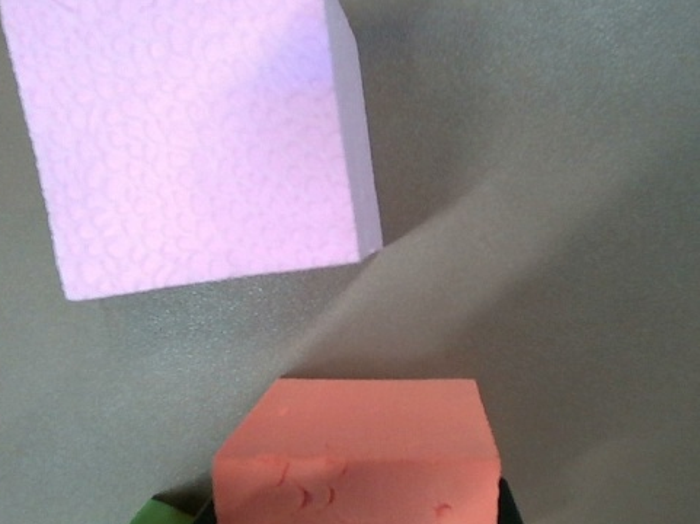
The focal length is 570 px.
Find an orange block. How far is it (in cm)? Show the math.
Location: (357, 485)
Endpoints: (217, 514), (495, 514)
Apparent span = 495 - 217 = 278 px
True span ~ 6.0 cm
Depth = focal length * true span / apparent span = 570 * 6.0 / 278 = 12.3 cm
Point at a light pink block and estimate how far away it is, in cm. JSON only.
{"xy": [191, 88], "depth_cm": 10.5}
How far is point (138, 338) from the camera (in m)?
0.178
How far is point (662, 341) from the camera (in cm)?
17.2
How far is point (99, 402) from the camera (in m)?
0.182
